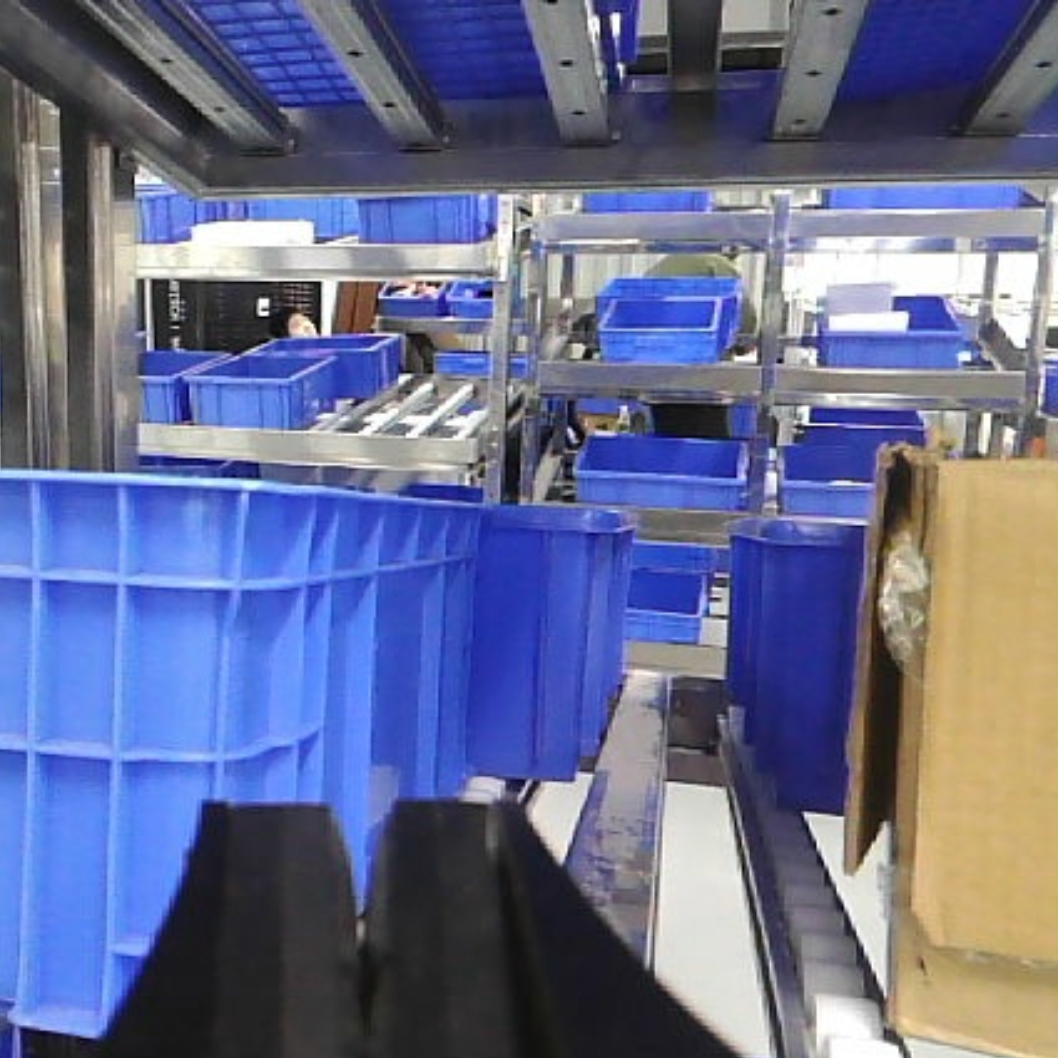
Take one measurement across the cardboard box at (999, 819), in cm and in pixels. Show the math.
True size ≈ 18.9 cm
Opposite edges: (999, 461), (999, 1051)
Apparent size = 1051 - 461 = 590 px
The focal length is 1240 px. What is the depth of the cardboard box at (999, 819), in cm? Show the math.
Distance from the camera = focal length * true size / apparent size = 1240 * 18.9 / 590 = 39.7 cm
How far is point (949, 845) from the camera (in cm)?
39.8
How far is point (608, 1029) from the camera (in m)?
0.078
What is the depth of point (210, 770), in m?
0.347
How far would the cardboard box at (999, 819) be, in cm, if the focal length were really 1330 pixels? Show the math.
Distance from the camera = focal length * true size / apparent size = 1330 * 18.9 / 590 = 42.6 cm
